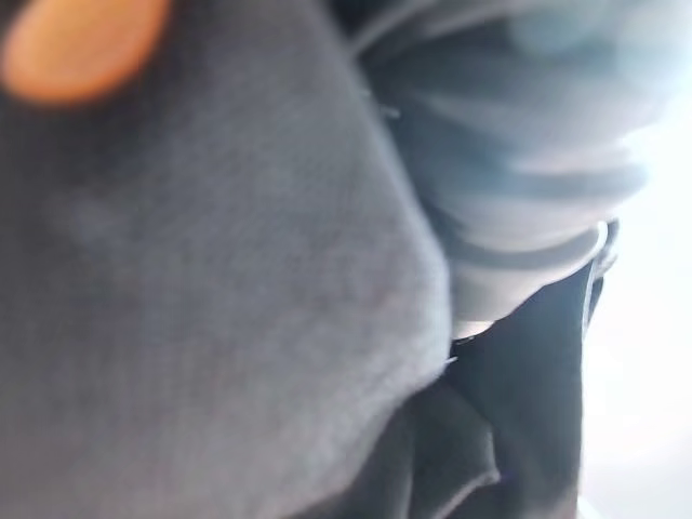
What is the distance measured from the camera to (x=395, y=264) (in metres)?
0.07

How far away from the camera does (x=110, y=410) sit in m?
0.04

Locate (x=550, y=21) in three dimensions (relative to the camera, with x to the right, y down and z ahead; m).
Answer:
(0.025, -0.033, 0.043)

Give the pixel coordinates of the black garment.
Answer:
[216, 270]

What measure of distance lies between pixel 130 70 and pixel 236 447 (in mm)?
52

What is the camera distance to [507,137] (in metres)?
0.07

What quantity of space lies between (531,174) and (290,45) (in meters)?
0.05

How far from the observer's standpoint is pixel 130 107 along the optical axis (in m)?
0.04

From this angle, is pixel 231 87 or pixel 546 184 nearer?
pixel 231 87

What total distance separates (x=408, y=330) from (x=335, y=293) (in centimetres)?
2.1

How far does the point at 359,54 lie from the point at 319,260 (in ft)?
0.12

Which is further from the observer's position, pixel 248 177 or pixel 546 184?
pixel 546 184

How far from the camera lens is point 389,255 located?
69 mm

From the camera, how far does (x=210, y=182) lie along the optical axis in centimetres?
5.4

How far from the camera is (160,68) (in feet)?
0.15

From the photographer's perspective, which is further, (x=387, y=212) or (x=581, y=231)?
(x=581, y=231)

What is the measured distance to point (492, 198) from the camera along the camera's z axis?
74mm

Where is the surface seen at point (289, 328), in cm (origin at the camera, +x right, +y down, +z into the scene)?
(-1.0, 0.8, 5.3)
